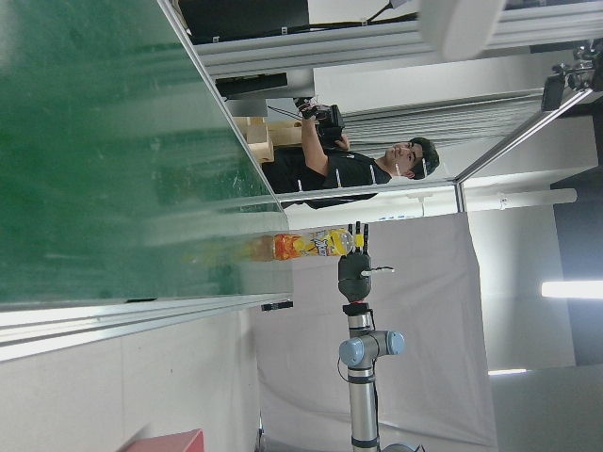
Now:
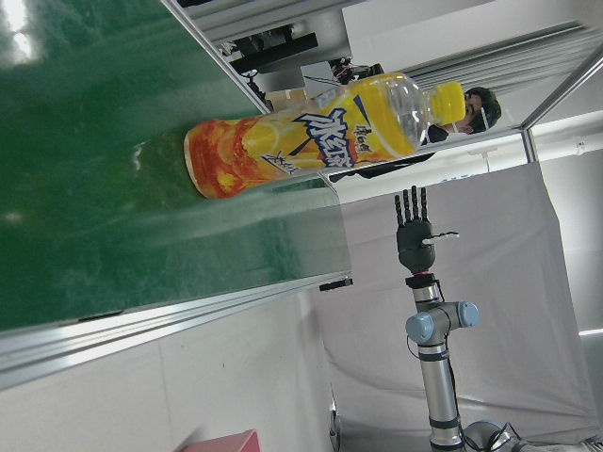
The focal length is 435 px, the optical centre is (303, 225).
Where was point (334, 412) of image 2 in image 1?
[260, 431]
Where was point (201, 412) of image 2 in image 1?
[148, 412]
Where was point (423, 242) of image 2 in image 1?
[362, 273]
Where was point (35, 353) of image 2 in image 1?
[117, 317]
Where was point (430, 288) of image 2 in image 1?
[363, 316]
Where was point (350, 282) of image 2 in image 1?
[290, 304]
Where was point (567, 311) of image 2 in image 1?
[479, 348]
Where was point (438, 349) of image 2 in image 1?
[366, 373]
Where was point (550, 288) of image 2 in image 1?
[467, 326]
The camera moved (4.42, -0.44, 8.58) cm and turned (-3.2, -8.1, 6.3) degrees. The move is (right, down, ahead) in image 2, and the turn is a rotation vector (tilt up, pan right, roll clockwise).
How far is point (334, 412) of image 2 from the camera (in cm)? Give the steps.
In image 1: (260, 431)
Lens distortion: small
With the camera's turn undone = (260, 431) rotated by (3.2, 8.1, -6.3) degrees = (343, 402)
Parallax in y = 402 − 412 = -10 px
Pixels from centre = 402 − 225 = 177 px
Depth = (focal length × move down − pixels from centre × move ahead) / parallax = (435 × (-0.44) − 177 × 8.58) / (-10) = (-191.4 − 1518.66) / (-10) = -1710.06 / (-10) = 171.0 cm
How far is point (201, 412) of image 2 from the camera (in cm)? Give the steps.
In image 1: (148, 412)
Lens distortion: small
With the camera's turn undone = (148, 412) rotated by (3.2, 8.1, -6.3) degrees = (236, 389)
Parallax in x = 236 − 201 = 35 px
Pixels from centre = 236 − 303 = -67 px
Depth = (focal length × move right − pixels from centre × move ahead) / parallax = (435 × 4.42 − (-67) × 8.58) / 35 = (1922.7 − (-574.86)) / 35 = 2497.56 / 35 = 71.4 cm
